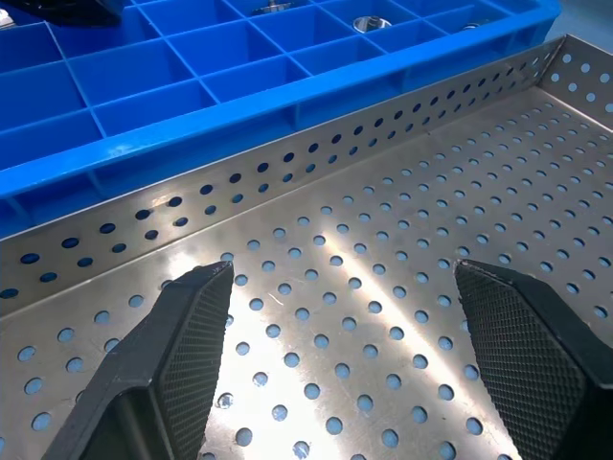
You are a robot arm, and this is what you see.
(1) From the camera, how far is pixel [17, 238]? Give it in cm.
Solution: 16.1 centimetres
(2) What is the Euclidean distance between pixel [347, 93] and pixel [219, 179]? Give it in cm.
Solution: 9.1 centimetres
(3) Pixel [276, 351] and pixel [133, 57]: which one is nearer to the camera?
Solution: pixel [276, 351]
